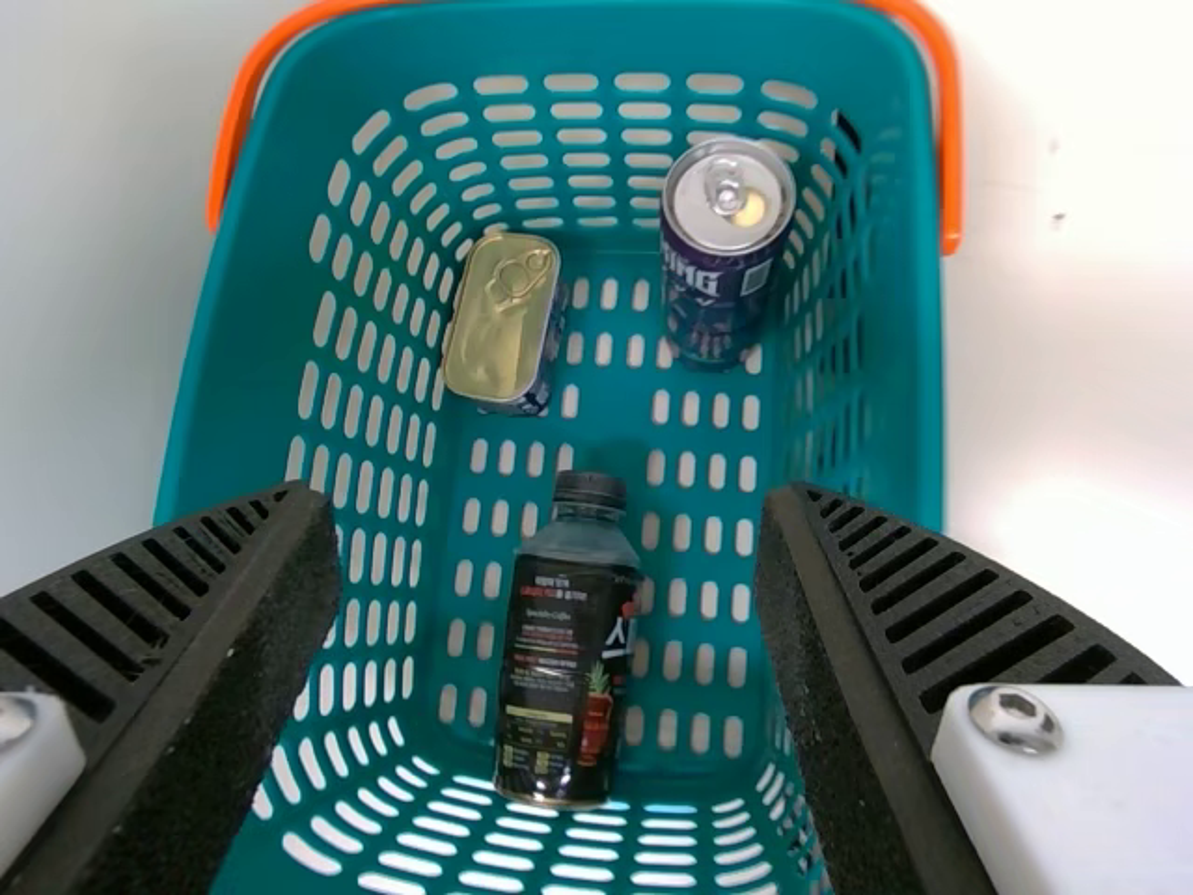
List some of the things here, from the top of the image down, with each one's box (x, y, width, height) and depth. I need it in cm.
- teal plastic basket: [158, 0, 783, 895]; 35.2 cm
- dark blue soda can: [662, 138, 134, 231]; 30.1 cm
- black plastic bottle: [494, 472, 147, 335]; 35.3 cm

